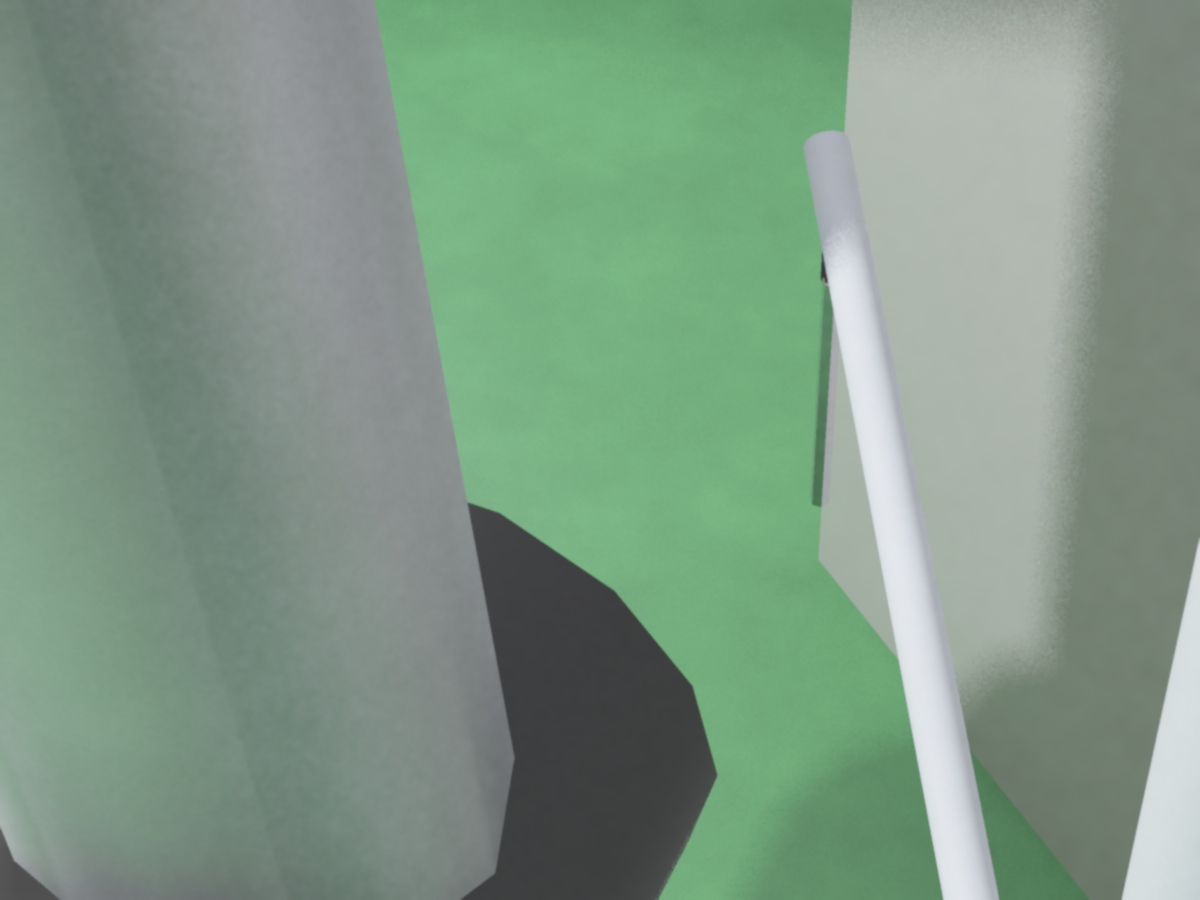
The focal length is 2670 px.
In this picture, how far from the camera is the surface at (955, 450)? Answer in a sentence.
The surface at (955, 450) has a depth from the camera of 65.1 cm.
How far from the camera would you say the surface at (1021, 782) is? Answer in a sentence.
The depth of the surface at (1021, 782) is 68.6 cm.
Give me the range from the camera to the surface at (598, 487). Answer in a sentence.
The image puts the surface at (598, 487) at a depth of 77.6 cm.
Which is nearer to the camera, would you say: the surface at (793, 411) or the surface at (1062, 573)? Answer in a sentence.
Between the surface at (793, 411) and the surface at (1062, 573), the lens is nearest to the surface at (1062, 573).
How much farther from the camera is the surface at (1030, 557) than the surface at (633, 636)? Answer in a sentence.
The difference in camera distance, the surface at (1030, 557) minus the surface at (633, 636), is 16.4 cm.
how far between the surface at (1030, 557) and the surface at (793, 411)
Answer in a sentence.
As the crow flies, the surface at (1030, 557) to the surface at (793, 411) is 17.1 cm.
